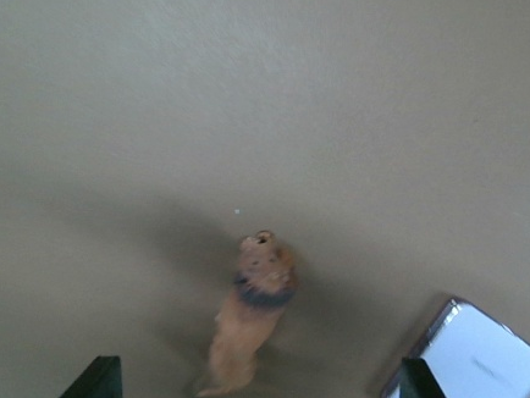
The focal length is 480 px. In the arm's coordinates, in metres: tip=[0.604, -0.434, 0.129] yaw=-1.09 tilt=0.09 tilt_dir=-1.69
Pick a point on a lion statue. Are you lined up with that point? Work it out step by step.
Lion statue: pixel (252, 313)
Where the gripper would land: (260, 285)
Error right in the picture ~ -0.004 m
Error up in the picture ~ -0.017 m
Picture right, in the arm's axes = (cos(yaw), sin(yaw)) = (cos(-1.09), sin(-1.09)) = (0.462, -0.887)
Picture up, in the arm's axes = (-sin(yaw), cos(yaw)) = (0.887, 0.462)
Move = error right * picture right + error up * picture up = -0.004 * (0.462, -0.887) + (-0.017) * (0.887, 0.462) = (-0.017, -0.004) m
Target = tip + move = (0.604, -0.434) + (-0.017, -0.004) = (0.587, -0.438) m
Distance to move = sqrt((-0.017)**2 + (-0.004)**2) = 0.017 m
Lined up (within 0.02 m)? 0.017 < 0.02, so yes
